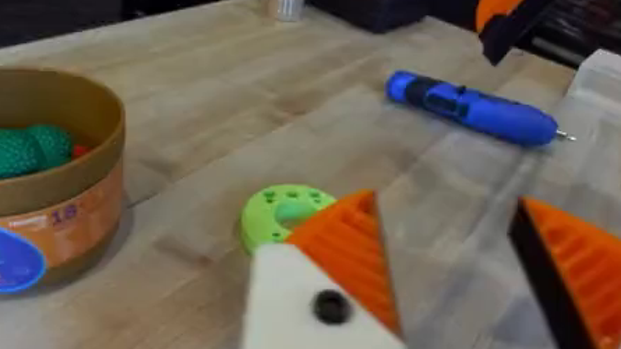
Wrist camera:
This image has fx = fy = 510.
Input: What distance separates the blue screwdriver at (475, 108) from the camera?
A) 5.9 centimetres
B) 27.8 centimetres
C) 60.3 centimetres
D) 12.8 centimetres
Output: C)
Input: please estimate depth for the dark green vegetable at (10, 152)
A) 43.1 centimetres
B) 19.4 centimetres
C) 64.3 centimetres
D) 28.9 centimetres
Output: D)
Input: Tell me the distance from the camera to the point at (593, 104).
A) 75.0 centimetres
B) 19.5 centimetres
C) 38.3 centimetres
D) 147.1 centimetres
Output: A)
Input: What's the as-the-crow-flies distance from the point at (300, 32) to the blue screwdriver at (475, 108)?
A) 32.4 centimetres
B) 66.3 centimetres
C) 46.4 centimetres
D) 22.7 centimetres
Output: A)
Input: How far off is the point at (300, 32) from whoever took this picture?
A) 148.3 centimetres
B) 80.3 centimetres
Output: B)
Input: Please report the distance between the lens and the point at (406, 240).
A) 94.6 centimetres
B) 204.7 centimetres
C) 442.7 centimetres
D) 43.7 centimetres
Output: D)
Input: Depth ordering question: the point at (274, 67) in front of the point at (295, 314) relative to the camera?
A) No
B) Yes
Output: A)
